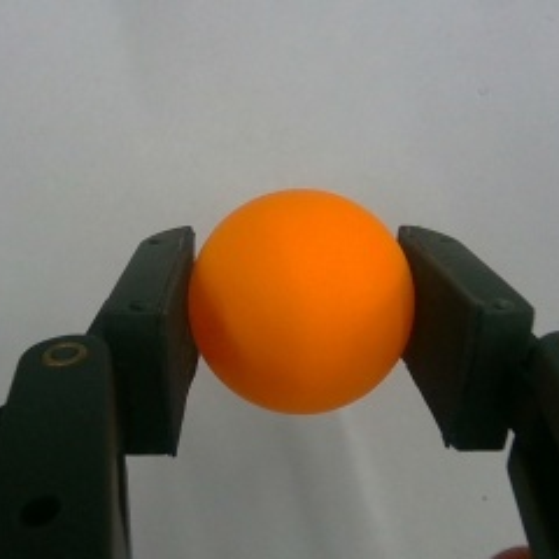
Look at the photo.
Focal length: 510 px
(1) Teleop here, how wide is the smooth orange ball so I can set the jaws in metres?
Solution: The smooth orange ball is approximately 0.042 m in width.
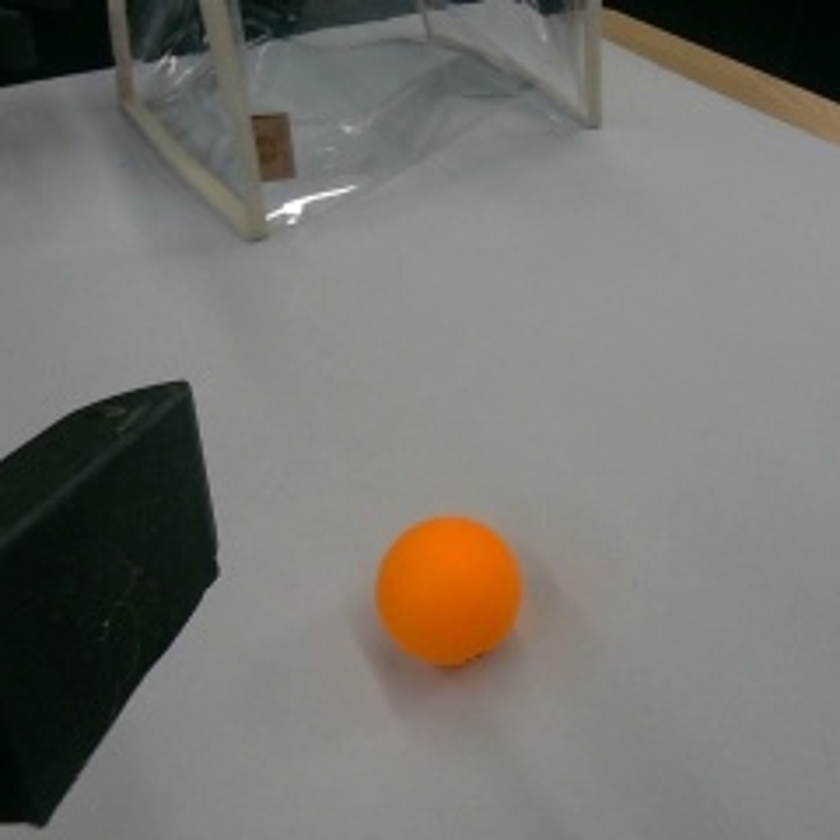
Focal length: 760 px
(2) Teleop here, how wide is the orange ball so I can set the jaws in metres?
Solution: The orange ball is approximately 0.037 m in width.
